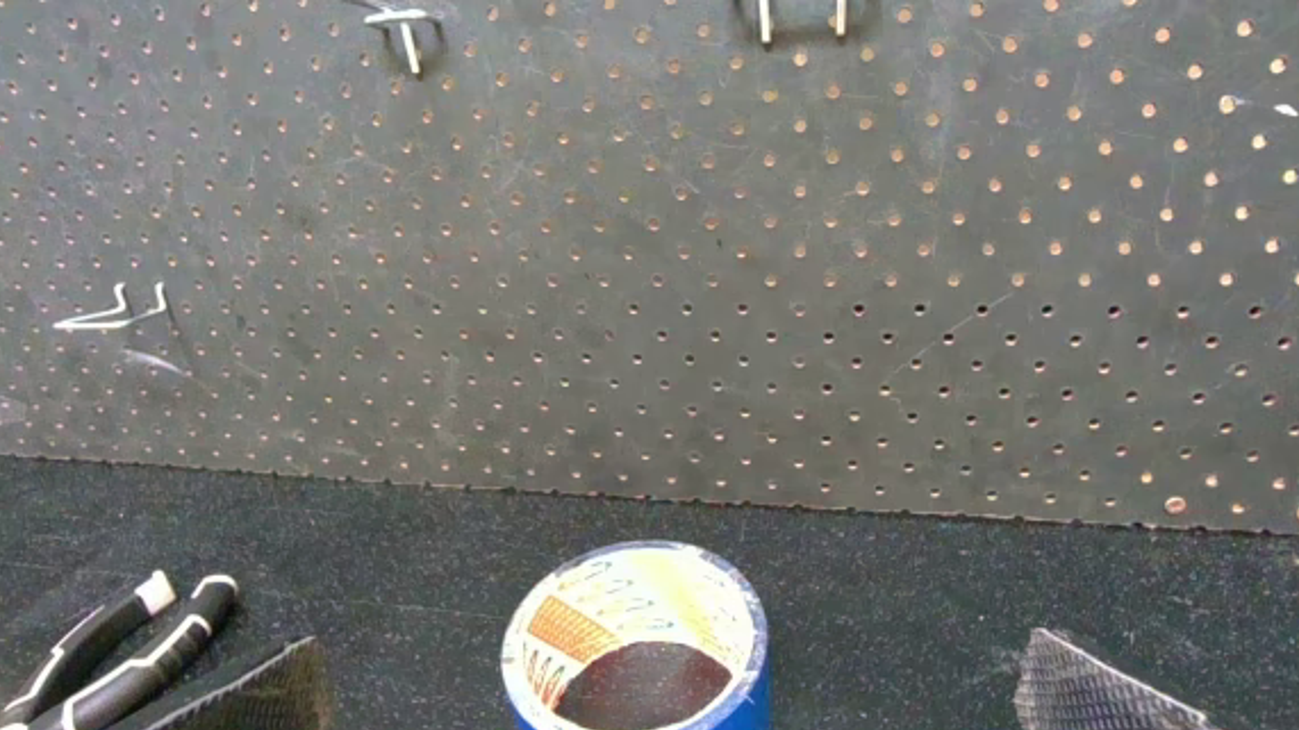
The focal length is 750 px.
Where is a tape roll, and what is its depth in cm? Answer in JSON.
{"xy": [640, 621], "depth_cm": 30.3}
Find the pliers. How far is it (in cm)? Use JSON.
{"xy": [58, 712], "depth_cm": 29.7}
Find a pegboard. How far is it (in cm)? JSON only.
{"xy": [954, 260], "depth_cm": 31.4}
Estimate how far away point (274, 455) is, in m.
0.45
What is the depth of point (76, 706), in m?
0.29
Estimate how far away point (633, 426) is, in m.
0.38
